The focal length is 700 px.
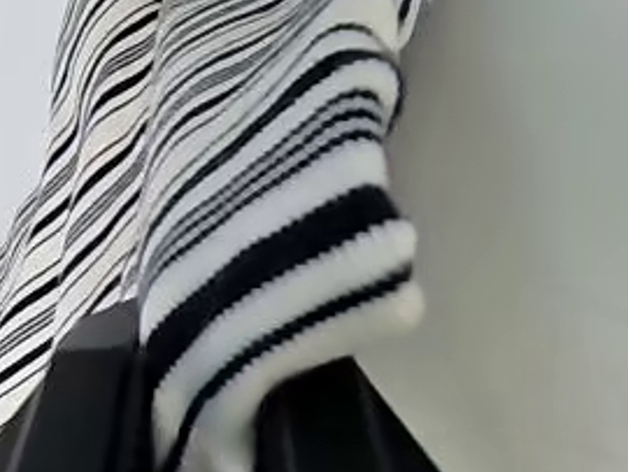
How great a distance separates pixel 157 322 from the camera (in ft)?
0.229

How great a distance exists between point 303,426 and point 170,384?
0.014 metres

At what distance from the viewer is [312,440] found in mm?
60

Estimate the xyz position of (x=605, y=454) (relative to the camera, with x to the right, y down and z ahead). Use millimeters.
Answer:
(45, 34, 115)

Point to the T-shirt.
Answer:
[247, 103]

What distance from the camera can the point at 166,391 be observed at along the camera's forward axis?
2.62 inches

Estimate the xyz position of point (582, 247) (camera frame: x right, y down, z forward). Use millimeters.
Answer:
(45, 2, 128)

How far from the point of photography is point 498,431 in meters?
0.127

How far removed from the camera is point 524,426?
124 mm

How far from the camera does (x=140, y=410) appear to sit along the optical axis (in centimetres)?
6.2

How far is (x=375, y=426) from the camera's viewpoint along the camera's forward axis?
2.44 inches

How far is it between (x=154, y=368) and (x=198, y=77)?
8.7cm

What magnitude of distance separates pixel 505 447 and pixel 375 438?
72 mm

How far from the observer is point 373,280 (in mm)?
68
